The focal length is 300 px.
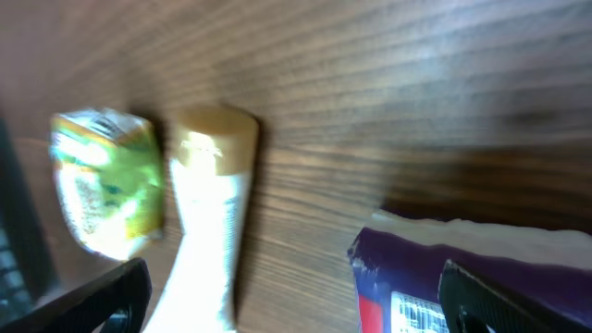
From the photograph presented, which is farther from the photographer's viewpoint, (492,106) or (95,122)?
(95,122)

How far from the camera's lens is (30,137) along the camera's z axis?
401 mm

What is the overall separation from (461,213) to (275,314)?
0.552 feet

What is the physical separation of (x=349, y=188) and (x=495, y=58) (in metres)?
0.09

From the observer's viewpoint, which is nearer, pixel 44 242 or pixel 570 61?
pixel 570 61

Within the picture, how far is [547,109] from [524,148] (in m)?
0.02

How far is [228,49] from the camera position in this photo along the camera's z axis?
0.626 feet

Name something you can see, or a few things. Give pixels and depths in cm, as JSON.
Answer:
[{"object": "pack", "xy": [462, 269], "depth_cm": 8.2}]

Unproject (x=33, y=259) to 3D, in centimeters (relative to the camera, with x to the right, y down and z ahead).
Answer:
(-42.2, 15.4, 48.3)

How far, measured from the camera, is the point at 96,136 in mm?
207

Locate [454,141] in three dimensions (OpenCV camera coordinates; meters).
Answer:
(0.075, -0.011, 0.139)

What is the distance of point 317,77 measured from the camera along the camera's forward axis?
0.542 ft

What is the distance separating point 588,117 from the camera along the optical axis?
113mm

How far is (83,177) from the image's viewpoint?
0.22 m

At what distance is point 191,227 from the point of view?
191 millimetres

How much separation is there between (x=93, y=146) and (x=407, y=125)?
204mm

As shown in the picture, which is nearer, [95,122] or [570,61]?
[570,61]

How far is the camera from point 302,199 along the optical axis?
19.4 centimetres
